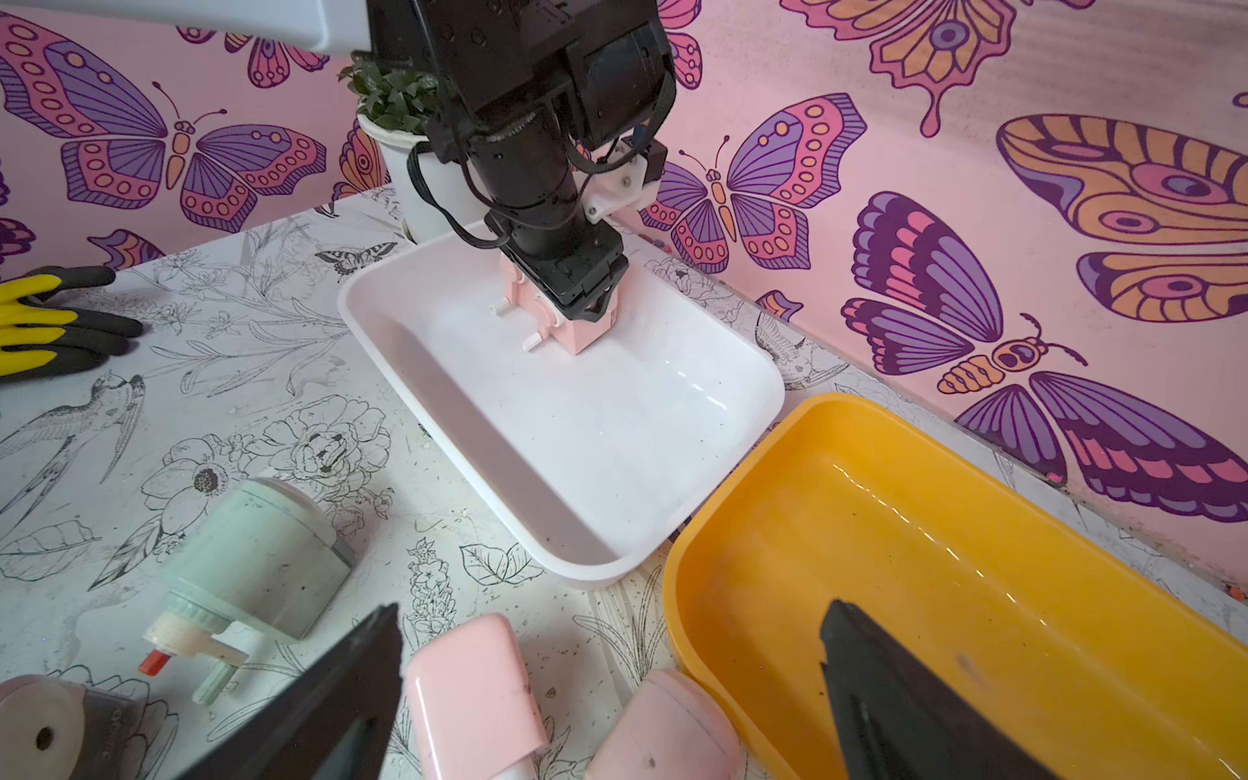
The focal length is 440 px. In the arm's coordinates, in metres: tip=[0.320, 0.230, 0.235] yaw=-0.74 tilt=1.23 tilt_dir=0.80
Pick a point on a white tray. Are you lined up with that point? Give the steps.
White tray: at (595, 442)
Where the gripper would land if lowered straight down: (577, 761)
Gap right in the image ~ 0.002 m
Gap up in the image ~ 0.209 m
Image right, in the arm's axes = (cos(yaw), sin(yaw)) = (cos(-0.74), sin(-0.74)) = (0.738, -0.674)
Image up, in the arm's axes = (-sin(yaw), cos(yaw)) = (0.674, 0.738)
Move = gap right * image right + gap up * image up = 0.002 * (0.738, -0.674) + 0.209 * (0.674, 0.738) = (0.142, 0.153) m
Goal = tip + move = (0.320, 0.230) + (0.142, 0.153) = (0.462, 0.383) m
Distance to move = sqrt(0.142**2 + 0.153**2) = 0.209 m
Lined up (within 0.02 m)? 0.209 >= 0.02, so no
